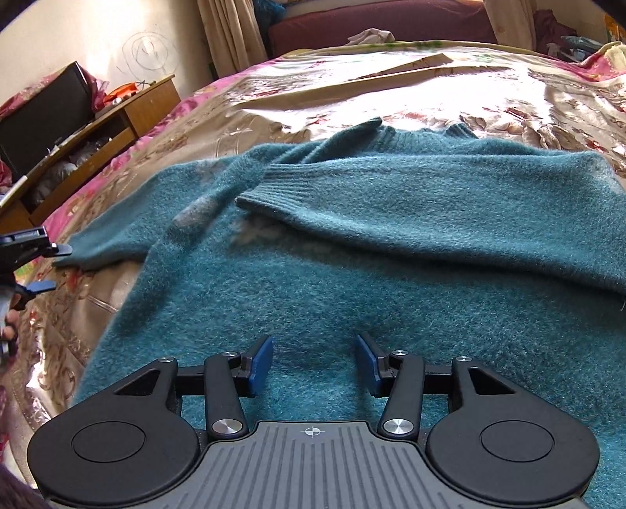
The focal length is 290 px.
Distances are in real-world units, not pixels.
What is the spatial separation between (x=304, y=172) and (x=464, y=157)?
0.501 ft

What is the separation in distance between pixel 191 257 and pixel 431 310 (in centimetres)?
19.9

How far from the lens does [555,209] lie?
16.0cm

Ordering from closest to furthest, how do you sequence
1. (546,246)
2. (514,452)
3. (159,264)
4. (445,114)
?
(514,452), (546,246), (159,264), (445,114)

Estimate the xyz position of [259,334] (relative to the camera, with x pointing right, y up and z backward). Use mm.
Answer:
(-34, -40, -177)

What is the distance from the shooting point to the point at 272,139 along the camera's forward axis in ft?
1.260

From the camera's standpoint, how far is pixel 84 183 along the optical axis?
91.1 cm

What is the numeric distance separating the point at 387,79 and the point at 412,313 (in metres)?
0.531

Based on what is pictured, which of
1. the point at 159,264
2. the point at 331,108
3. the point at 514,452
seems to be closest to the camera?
the point at 514,452

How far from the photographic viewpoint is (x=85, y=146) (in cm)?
93.9

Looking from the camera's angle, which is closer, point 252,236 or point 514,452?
point 514,452

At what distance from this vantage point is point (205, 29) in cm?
160.4

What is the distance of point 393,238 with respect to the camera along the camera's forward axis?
190 mm

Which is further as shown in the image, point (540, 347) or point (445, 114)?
point (445, 114)

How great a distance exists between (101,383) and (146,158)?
53.8 centimetres

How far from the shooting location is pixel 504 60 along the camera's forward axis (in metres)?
0.563

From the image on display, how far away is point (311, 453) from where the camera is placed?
5.0 cm

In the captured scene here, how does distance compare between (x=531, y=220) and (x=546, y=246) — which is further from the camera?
(x=531, y=220)

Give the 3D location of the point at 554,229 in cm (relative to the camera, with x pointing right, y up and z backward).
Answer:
(16.7, 2.9, -15.2)

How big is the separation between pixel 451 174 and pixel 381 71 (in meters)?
0.495

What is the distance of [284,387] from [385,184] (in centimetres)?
17.5

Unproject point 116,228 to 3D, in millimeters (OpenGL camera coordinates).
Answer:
(-260, 55, -318)

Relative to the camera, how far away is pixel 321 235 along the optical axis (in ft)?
0.708
